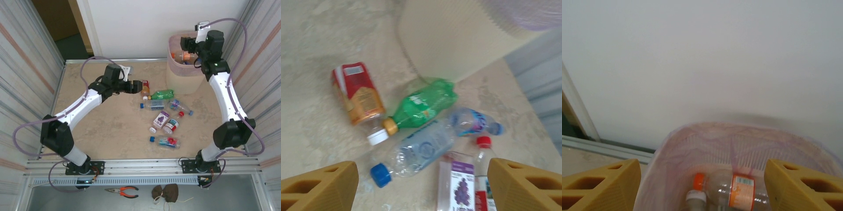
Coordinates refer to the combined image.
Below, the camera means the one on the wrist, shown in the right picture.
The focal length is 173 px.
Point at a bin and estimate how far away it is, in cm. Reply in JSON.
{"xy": [693, 132], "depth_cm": 29.4}
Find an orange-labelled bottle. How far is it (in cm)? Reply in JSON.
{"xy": [742, 191], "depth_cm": 30.9}
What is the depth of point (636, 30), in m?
0.421
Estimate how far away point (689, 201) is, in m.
0.338
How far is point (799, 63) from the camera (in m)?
0.376
